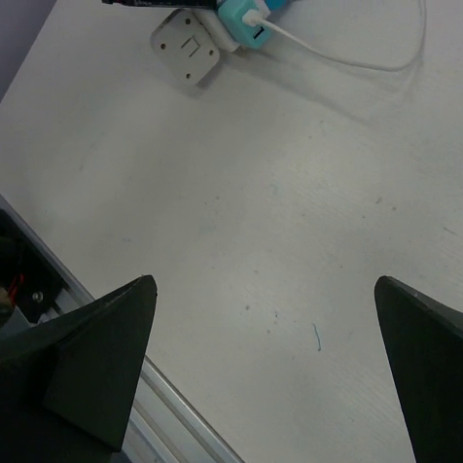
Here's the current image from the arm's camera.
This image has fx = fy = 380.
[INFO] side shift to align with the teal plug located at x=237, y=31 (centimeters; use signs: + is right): -3
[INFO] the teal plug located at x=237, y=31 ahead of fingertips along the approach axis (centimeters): 30
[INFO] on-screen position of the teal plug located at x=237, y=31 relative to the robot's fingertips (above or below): above
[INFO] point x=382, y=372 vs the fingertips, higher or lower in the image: lower
